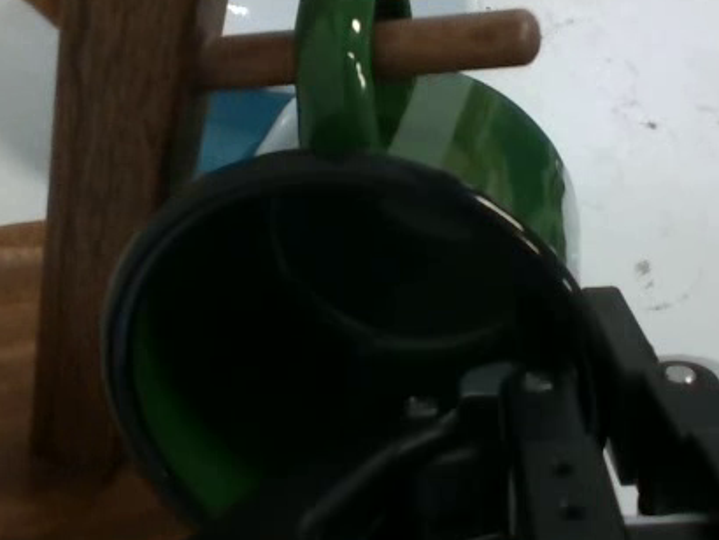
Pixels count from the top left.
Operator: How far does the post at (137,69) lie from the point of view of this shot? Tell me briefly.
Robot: The depth of the post at (137,69) is 8.4 in.
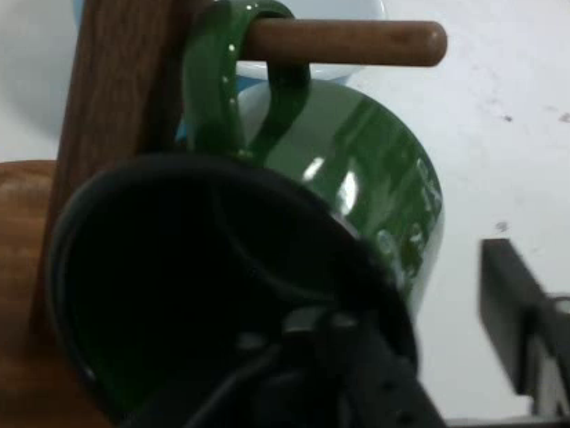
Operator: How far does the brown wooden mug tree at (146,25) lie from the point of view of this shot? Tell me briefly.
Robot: The depth of the brown wooden mug tree at (146,25) is 8.4 in.
